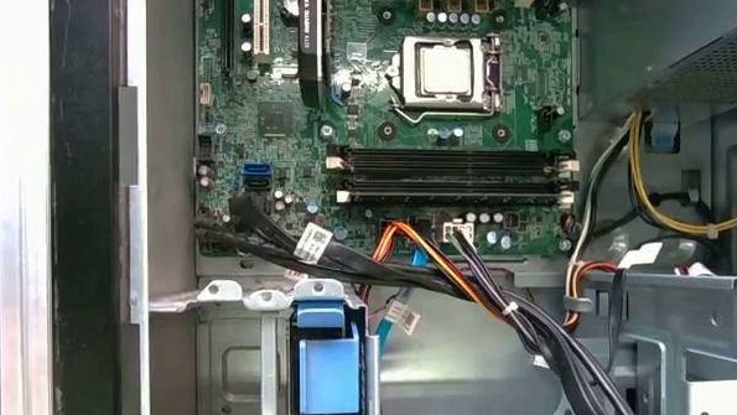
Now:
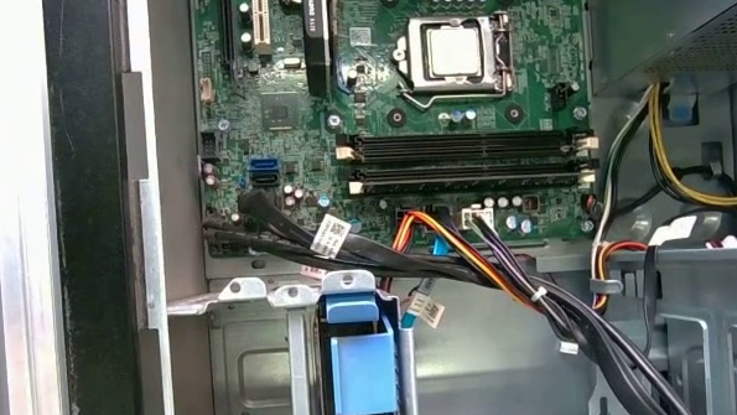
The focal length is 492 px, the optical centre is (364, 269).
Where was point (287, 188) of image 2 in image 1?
[278, 193]
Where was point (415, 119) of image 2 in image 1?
[405, 133]
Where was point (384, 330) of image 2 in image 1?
[351, 336]
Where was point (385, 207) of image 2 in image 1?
[371, 216]
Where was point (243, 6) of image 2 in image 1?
[245, 17]
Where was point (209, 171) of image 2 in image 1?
[204, 173]
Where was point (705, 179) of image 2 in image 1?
[682, 205]
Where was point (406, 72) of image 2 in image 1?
[399, 88]
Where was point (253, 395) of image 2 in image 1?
[234, 390]
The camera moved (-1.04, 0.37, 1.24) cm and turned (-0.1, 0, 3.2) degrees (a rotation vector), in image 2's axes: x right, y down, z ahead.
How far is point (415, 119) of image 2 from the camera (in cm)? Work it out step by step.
Match in image 1: (405, 133)
Lens distortion: small
Corrected for the turn = (405, 133) rotated by (0.1, 0, -3.2) degrees = (397, 130)
Shift in x = 397 − 415 = -18 px
Pixels from centre = 397 − 364 = 33 px
Depth = (focal length × move right − pixels from centre × move ahead) ÷ shift = (492 × (-1.04) − 33 × 1.24) ÷ (-18) = (-511.68 − 40.92) ÷ (-18) = -552.6 ÷ (-18) = 30.7 cm
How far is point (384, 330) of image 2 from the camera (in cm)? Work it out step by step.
Match in image 1: (351, 336)
Lens distortion: small
Corrected for the turn = (351, 336) rotated by (0.1, 0, -3.2) degrees = (355, 336)
Shift in x = 355 − 384 = -29 px
Pixels from centre = 355 − 364 = -9 px
Depth = (focal length × move right − pixels from centre × move ahead) ÷ shift = (492 × (-1.04) − (-9) × 1.24) ÷ (-29) = (-511.68 − (-11.16)) ÷ (-29) = -500.52 ÷ (-29) = 17.3 cm
